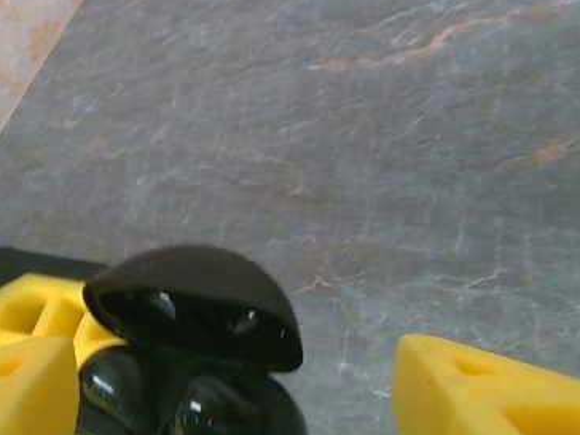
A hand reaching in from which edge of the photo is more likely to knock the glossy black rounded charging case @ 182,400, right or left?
left
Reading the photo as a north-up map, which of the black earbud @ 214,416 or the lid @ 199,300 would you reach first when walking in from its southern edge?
the black earbud
